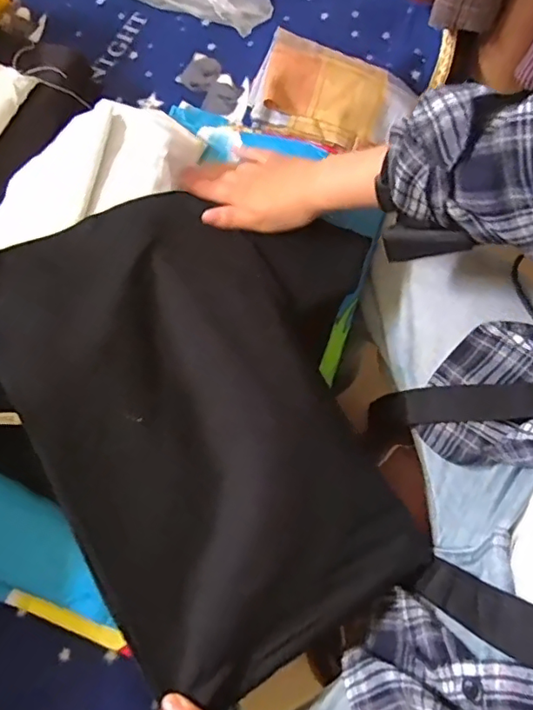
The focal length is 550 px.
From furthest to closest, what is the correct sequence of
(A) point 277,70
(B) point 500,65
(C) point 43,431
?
(B) point 500,65
(A) point 277,70
(C) point 43,431

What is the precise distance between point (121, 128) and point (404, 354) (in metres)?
0.36

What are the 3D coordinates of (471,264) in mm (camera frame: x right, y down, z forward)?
(186, -83, 495)

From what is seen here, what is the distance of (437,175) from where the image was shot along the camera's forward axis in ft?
1.18

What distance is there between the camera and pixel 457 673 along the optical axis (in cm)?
36.1

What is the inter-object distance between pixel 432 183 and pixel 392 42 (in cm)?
35.5

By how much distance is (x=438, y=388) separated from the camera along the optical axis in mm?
485

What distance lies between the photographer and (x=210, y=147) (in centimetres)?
55.2

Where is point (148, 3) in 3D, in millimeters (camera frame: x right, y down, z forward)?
(-146, -433, 632)

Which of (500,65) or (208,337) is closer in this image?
(208,337)

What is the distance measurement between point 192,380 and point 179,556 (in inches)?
5.22

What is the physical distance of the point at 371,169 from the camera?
1.345ft

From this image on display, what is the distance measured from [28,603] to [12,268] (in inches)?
10.33

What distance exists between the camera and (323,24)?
2.059 feet

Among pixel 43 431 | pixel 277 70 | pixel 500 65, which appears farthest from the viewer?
pixel 500 65

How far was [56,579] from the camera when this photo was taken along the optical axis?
435 millimetres

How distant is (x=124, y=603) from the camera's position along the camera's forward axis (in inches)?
16.67

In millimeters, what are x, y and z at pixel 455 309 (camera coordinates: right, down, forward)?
(168, -42, 491)

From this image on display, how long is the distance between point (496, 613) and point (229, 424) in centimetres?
21.9

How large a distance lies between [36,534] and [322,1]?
0.66 meters

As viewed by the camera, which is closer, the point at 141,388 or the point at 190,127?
the point at 141,388

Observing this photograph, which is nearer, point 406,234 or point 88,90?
point 406,234

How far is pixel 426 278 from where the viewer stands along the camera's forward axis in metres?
0.52
